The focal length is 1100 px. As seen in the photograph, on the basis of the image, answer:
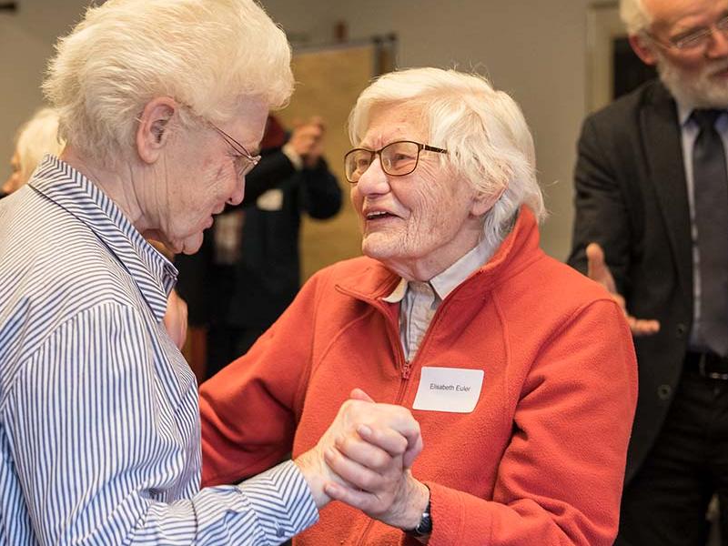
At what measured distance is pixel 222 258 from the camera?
529 centimetres

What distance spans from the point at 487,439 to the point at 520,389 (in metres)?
0.10

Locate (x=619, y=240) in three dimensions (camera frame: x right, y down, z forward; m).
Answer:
(0.69, -0.09, 3.01)

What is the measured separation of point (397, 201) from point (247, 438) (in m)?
0.59

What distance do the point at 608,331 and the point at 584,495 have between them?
0.29 metres

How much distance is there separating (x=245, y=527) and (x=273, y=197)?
13.6 feet

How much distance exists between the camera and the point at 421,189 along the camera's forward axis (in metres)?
2.02

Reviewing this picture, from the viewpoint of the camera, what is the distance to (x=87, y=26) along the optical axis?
4.76 feet

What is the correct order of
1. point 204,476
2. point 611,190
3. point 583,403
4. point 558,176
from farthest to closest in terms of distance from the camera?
point 558,176, point 611,190, point 204,476, point 583,403

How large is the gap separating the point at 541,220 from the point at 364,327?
0.42 metres

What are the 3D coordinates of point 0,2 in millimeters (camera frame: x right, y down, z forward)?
(-2084, -1553, 6193)

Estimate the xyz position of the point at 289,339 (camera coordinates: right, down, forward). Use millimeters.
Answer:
(-151, 136, 2224)

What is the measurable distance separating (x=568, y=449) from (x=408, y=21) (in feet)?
17.9

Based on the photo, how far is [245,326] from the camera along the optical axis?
207 inches

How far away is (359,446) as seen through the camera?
143cm

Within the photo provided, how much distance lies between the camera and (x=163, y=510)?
49.6 inches

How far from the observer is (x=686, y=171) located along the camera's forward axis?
9.82 ft

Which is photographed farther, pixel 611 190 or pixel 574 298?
pixel 611 190

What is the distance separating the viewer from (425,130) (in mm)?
2015

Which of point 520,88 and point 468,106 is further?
point 520,88

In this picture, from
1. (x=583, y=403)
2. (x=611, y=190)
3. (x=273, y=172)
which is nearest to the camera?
(x=583, y=403)

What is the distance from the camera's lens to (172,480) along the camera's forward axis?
1301mm

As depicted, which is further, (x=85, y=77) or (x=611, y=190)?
(x=611, y=190)
